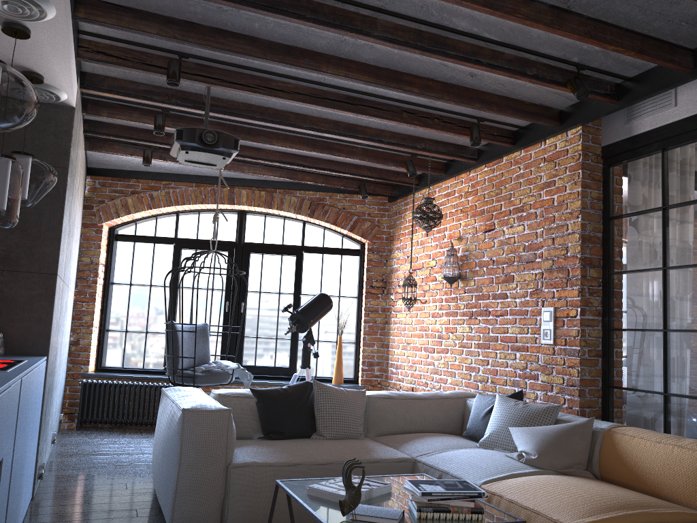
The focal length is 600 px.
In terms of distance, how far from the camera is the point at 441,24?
321cm

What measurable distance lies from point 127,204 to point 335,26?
13.9 feet

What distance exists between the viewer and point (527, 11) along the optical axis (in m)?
2.90

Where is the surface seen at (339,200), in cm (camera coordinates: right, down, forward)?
(-10, -73, 681)

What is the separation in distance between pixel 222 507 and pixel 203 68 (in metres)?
2.62

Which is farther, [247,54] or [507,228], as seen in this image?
[507,228]

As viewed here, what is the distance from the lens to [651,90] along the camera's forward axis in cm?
357

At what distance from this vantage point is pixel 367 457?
3.48 metres

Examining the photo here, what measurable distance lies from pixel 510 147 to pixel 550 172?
51cm

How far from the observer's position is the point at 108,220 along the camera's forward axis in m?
6.54

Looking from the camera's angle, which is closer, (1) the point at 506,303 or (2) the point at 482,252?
(1) the point at 506,303

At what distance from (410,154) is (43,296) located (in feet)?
10.6

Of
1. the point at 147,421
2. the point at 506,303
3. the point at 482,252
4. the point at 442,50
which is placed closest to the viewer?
the point at 442,50

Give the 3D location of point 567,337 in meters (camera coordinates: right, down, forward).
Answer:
(1.48, 0.49, 4.09)

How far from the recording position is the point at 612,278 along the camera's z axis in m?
4.03

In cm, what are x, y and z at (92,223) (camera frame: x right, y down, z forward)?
(-277, -45, 655)

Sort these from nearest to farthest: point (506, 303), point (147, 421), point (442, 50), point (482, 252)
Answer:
point (442, 50) < point (506, 303) < point (482, 252) < point (147, 421)

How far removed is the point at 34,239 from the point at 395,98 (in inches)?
99.5

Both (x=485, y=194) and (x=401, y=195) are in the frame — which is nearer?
(x=485, y=194)

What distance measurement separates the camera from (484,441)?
12.3 ft

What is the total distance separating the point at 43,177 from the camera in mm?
3241

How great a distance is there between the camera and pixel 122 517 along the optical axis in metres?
3.33

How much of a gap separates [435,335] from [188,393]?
269cm
